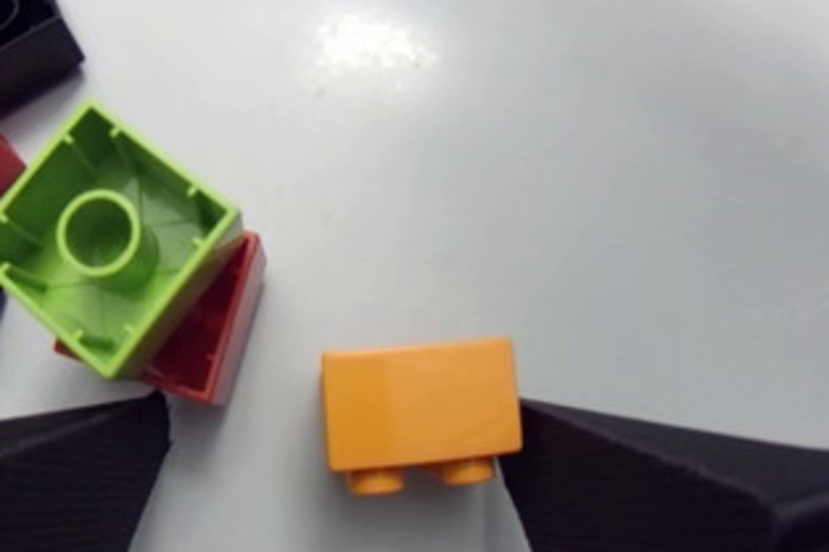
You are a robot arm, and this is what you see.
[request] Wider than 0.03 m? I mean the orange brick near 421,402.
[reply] No
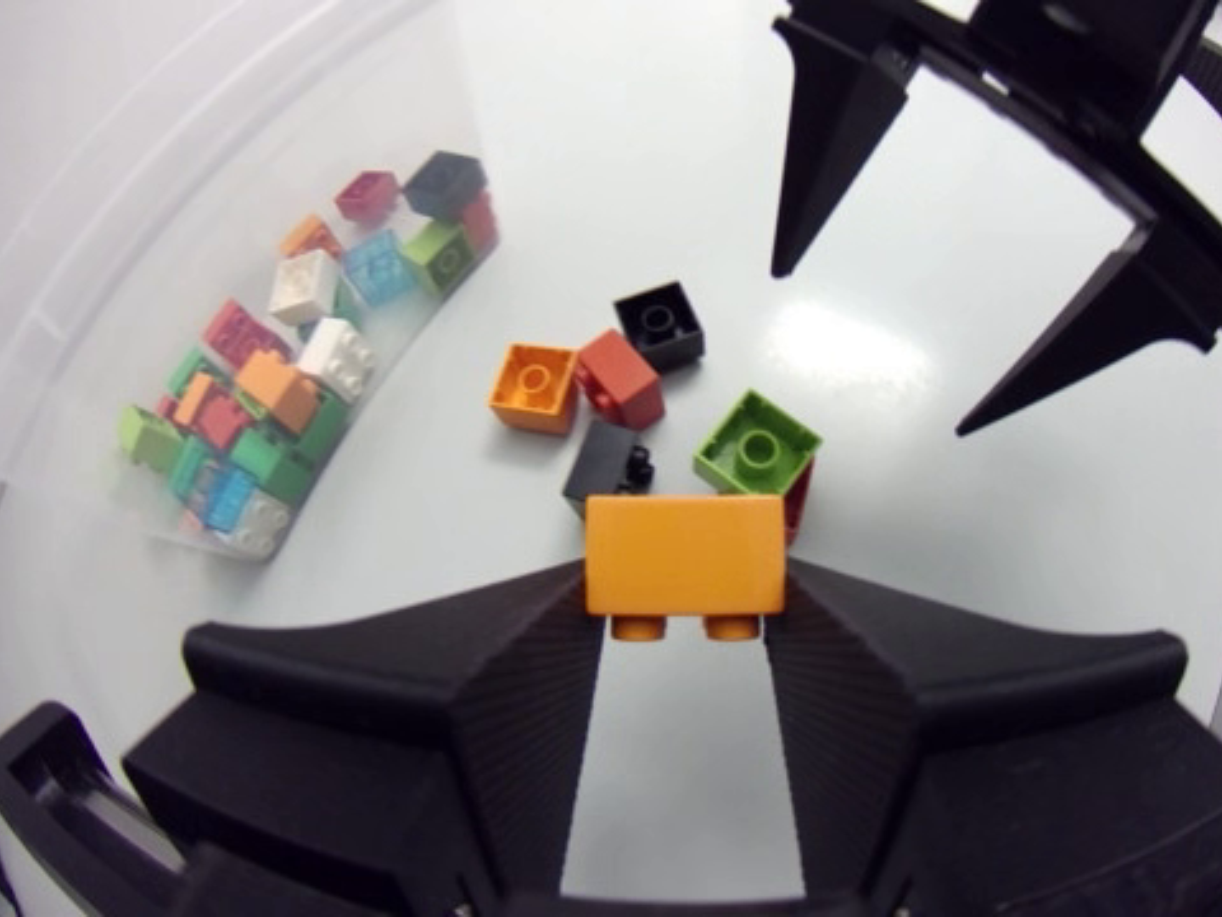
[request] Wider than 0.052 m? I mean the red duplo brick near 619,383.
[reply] No
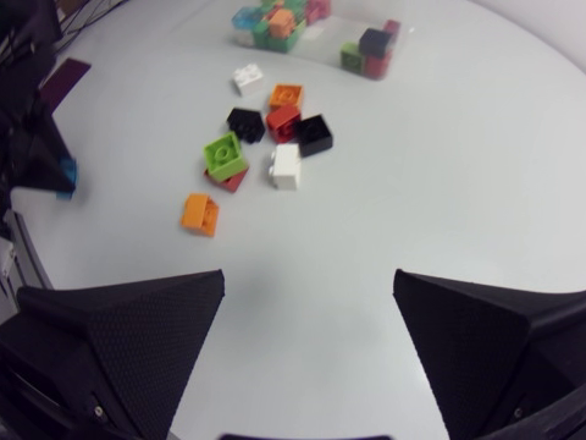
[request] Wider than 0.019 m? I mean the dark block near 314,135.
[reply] Yes
